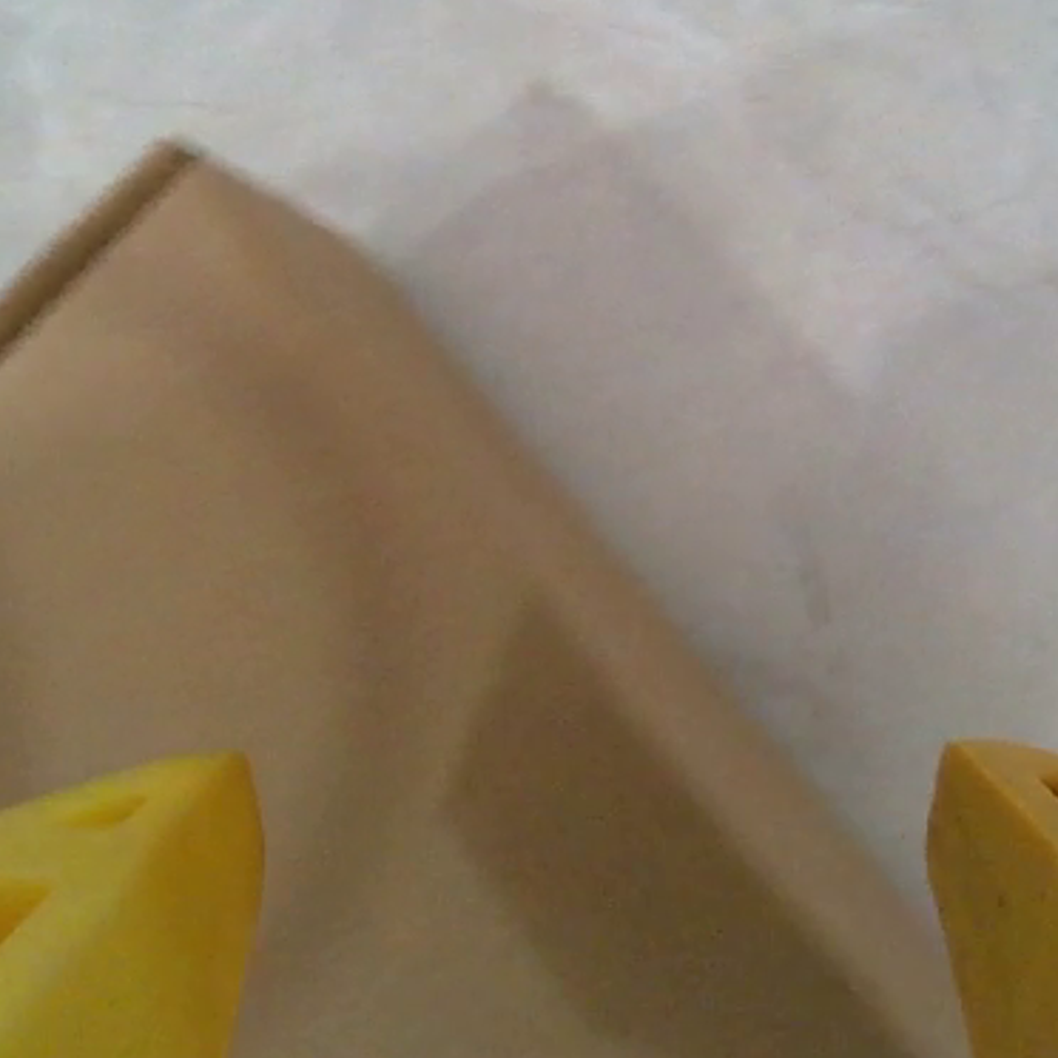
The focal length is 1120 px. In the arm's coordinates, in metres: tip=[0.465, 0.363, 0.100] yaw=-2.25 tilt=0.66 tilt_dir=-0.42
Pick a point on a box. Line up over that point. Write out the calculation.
Box: pixel (191, 504)
Spot straight below the gripper: (648, 751)
Offset right in the image ~ -0.052 m
Offset up in the image ~ 0.028 m
Image right, in the arm's axes = (cos(yaw), sin(yaw)) = (cos(-2.25), sin(-2.25)) = (-0.628, -0.778)
Image up, in the arm's axes = (-sin(yaw), cos(yaw)) = (0.778, -0.628)
Move = offset right * image right + offset up * image up = -0.052 * (-0.628, -0.778) + 0.028 * (0.778, -0.628) = (0.054, 0.023) m
Target = tip + move = (0.465, 0.363) + (0.054, 0.023) = (0.519, 0.386) m
Length of the move = sqrt(0.054**2 + 0.023**2) = 0.059 m
Lined up to begin with (within 0.02 m)? 0.059 >= 0.02, so no
